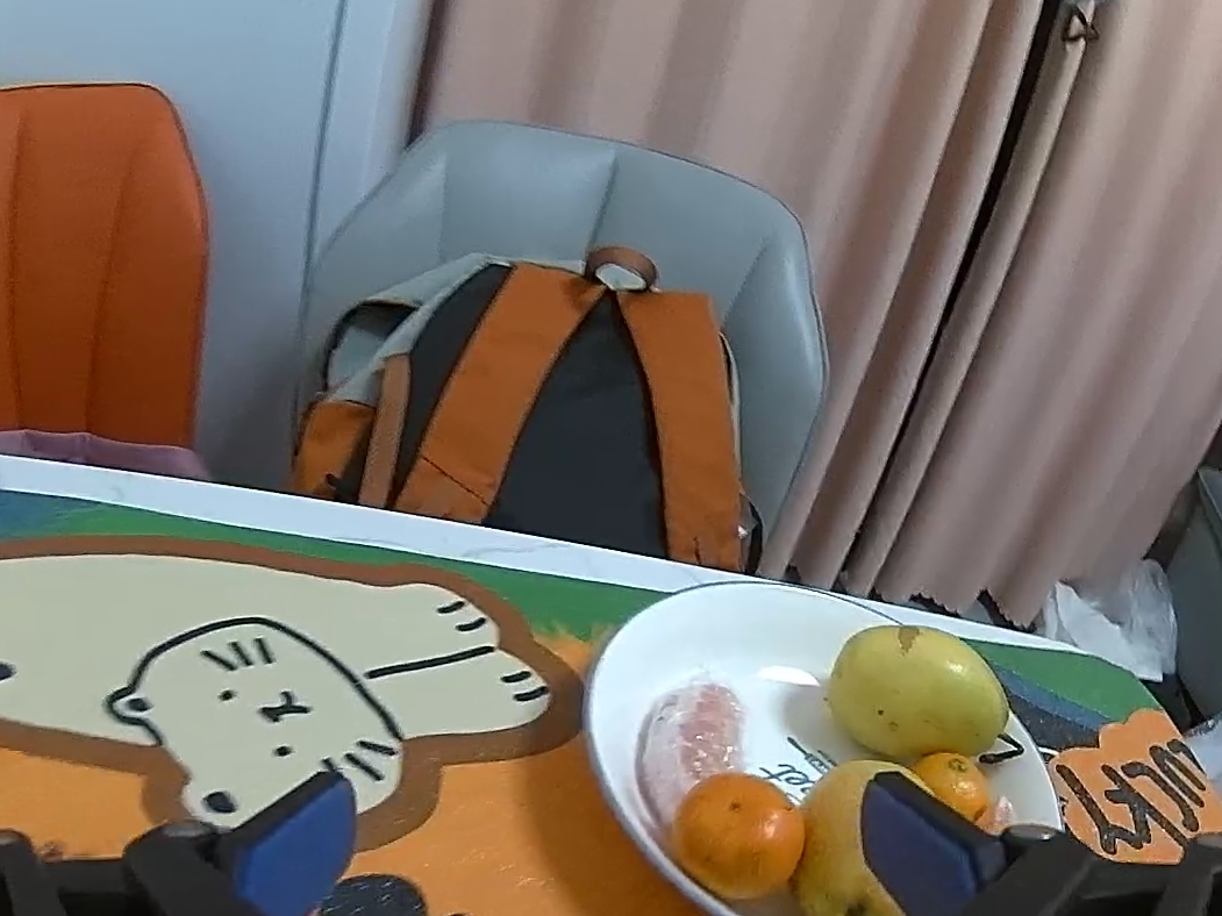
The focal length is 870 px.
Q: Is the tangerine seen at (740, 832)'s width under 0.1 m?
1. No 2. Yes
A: 2
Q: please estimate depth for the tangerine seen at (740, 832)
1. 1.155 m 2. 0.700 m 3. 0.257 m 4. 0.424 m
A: 3
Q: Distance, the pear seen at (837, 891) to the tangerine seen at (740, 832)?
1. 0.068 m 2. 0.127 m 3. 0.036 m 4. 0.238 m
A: 3
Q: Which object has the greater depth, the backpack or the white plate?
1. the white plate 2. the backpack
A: 2
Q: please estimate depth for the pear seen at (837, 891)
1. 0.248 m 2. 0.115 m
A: 1
